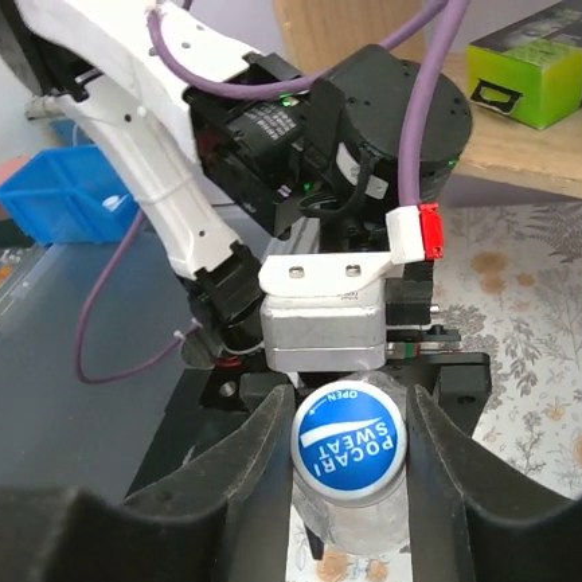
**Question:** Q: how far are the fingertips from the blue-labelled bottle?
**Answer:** 2.7 cm

